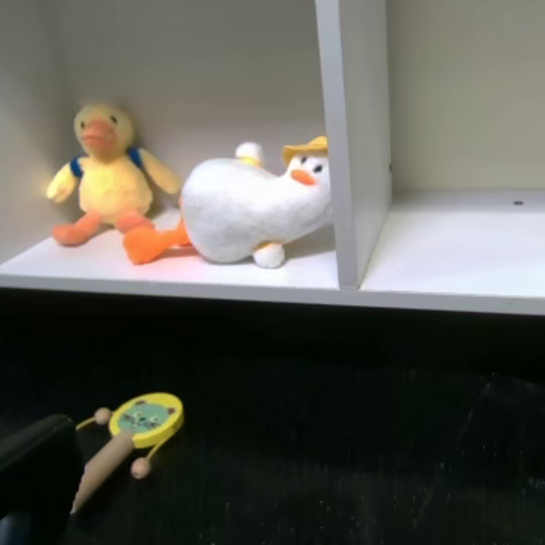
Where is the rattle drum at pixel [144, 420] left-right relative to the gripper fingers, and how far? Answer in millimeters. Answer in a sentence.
The off-center distance of the rattle drum at pixel [144, 420] from the gripper centerline is 122 millimetres left.

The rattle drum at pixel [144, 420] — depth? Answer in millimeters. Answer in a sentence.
The distance from the camera to the rattle drum at pixel [144, 420] comes out to 340 millimetres.

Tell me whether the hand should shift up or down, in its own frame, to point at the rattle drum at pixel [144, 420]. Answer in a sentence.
To aim directly at the rattle drum at pixel [144, 420], the end effector must shift, in its own frame, down.

